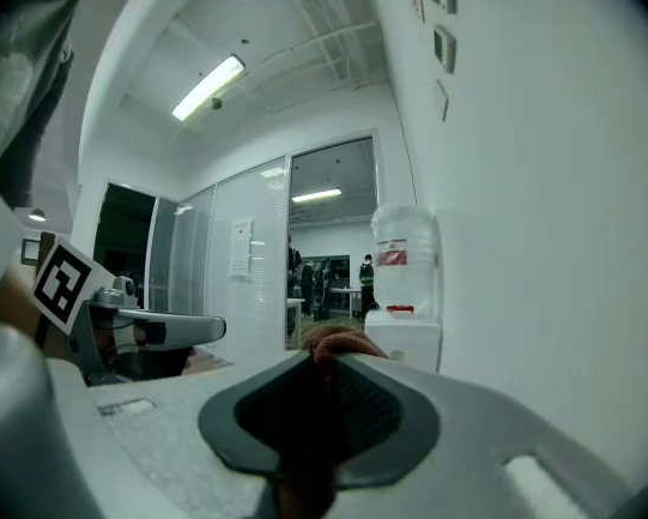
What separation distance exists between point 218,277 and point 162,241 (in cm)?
168.1

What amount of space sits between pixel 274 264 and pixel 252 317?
62.4cm

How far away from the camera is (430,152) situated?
596 millimetres

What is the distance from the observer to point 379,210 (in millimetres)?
735

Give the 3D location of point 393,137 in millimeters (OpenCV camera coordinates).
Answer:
(599, -1061, 1351)

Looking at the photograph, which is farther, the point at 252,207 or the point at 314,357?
the point at 252,207

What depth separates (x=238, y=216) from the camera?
203.7 cm

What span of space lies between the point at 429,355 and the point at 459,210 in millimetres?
499

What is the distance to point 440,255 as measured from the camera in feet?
2.08

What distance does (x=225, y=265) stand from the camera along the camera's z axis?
202.8 centimetres

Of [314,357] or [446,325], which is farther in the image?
[446,325]

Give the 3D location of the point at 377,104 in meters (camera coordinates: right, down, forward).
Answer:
(0.549, -1.584, 1.498)

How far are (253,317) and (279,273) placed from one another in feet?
1.86

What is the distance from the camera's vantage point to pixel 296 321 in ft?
7.34

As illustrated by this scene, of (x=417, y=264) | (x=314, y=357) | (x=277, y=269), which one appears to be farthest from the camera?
(x=277, y=269)

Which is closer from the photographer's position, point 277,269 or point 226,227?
point 277,269

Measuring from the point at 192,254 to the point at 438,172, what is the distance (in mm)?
2999

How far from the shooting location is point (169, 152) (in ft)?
8.01

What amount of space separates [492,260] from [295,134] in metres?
2.25

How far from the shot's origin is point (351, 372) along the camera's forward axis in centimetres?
8.1

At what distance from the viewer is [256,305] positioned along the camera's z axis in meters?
1.78

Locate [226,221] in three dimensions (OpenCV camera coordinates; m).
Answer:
(-1.222, -0.487, 2.113)

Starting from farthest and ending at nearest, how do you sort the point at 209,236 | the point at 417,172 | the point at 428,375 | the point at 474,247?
the point at 209,236 → the point at 417,172 → the point at 474,247 → the point at 428,375
